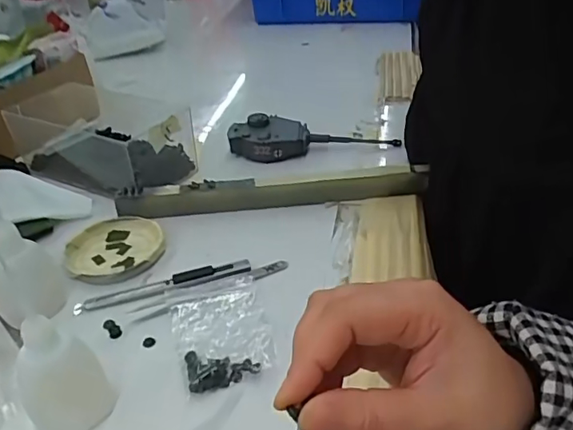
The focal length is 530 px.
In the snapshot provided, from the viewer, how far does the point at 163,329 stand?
38.8 centimetres

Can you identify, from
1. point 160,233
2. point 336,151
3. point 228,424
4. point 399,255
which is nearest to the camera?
point 228,424

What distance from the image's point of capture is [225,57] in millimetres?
1143

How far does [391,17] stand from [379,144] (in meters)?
0.531

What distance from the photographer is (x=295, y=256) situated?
446 millimetres

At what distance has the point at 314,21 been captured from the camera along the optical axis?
1035mm

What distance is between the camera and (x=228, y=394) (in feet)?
1.111

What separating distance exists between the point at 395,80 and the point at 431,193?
283mm

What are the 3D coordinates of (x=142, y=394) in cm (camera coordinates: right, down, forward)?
(-9.2, 11.5, 34.8)

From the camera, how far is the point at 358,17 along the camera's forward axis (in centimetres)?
101.0

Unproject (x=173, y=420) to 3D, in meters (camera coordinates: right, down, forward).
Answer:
(-0.069, 0.125, 0.329)

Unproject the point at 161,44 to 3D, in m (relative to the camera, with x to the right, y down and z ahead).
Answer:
(-0.220, -0.302, 0.960)

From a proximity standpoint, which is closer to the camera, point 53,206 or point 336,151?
point 53,206

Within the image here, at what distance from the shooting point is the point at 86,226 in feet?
1.686

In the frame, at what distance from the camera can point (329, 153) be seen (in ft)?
1.969

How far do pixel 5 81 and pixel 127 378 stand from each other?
38.6 centimetres

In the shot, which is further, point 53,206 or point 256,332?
point 53,206

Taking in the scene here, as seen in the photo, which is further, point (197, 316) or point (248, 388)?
point (197, 316)

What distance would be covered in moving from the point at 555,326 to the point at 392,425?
107 mm

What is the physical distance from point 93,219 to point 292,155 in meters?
0.213

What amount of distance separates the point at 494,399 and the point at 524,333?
0.037 m

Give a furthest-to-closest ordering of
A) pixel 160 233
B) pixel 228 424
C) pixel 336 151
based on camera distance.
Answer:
pixel 336 151 → pixel 160 233 → pixel 228 424

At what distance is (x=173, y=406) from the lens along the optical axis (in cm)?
33.8
